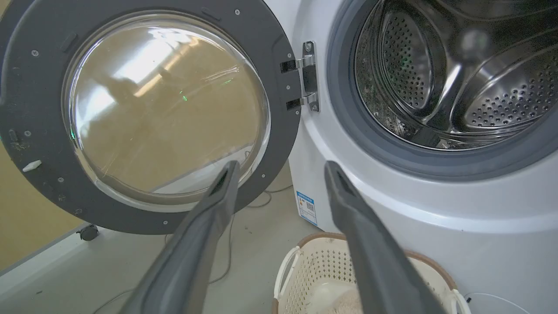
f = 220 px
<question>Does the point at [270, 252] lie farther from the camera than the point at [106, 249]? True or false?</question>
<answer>False.</answer>
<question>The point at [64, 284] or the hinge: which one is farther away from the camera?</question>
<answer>The point at [64, 284].</answer>
